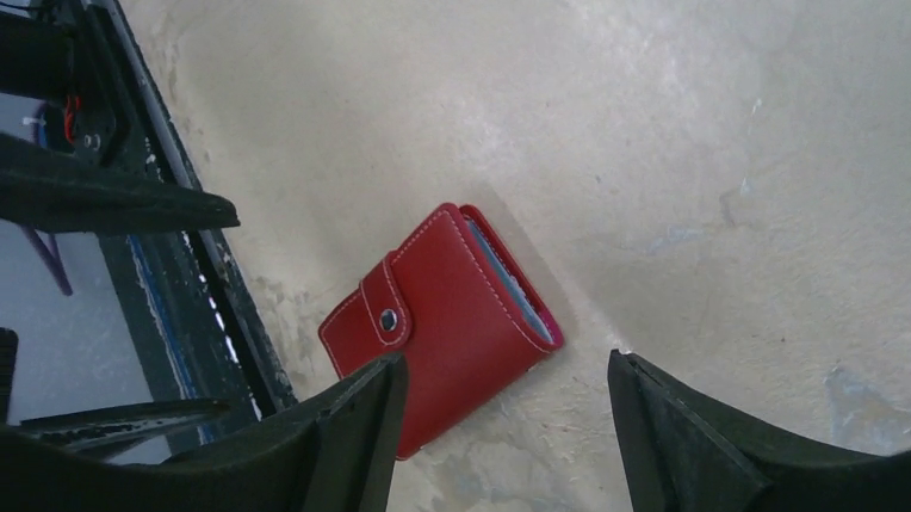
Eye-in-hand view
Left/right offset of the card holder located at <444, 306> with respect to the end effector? left: 2.7 cm
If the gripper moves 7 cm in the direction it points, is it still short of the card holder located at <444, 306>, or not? nope
